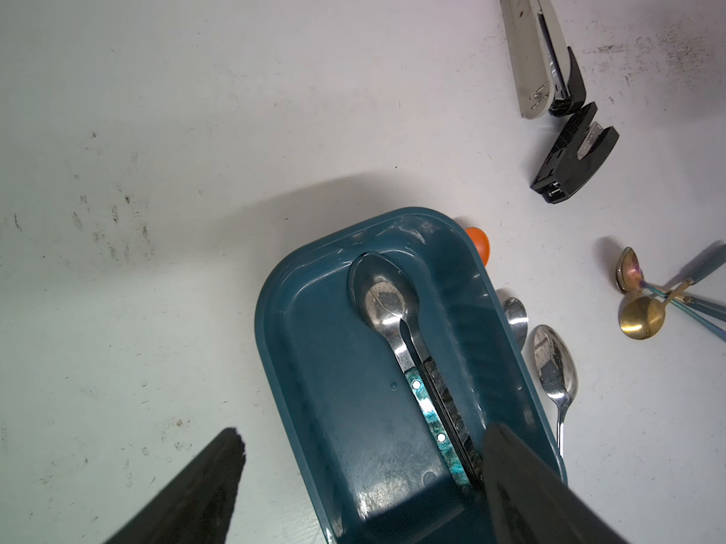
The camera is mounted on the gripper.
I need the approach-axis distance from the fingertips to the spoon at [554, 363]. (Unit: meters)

0.160 meters

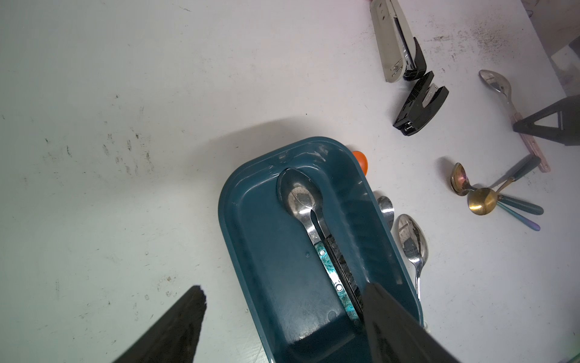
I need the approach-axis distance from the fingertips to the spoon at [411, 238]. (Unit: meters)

0.166 meters

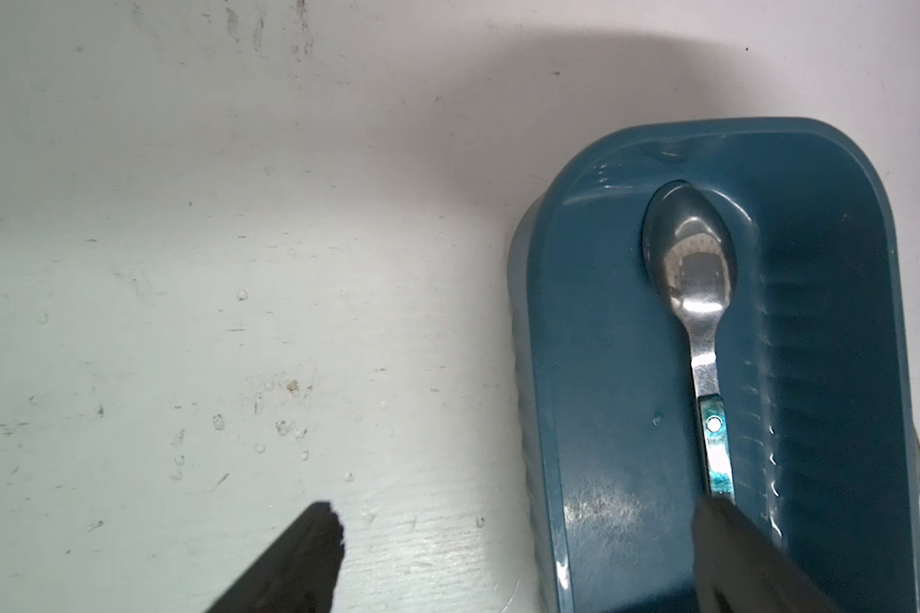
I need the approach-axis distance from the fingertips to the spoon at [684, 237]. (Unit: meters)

0.140 meters

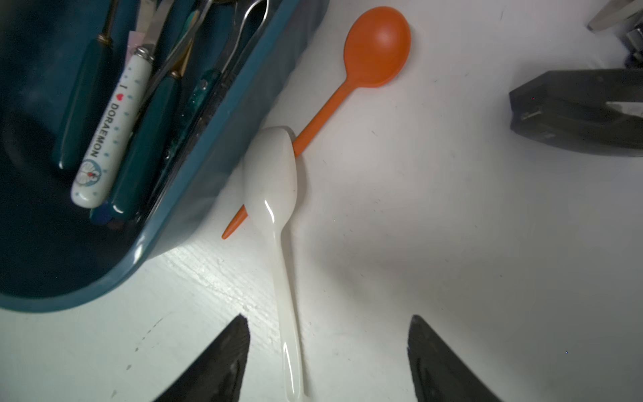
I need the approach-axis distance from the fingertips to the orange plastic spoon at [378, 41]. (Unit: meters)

0.105 meters

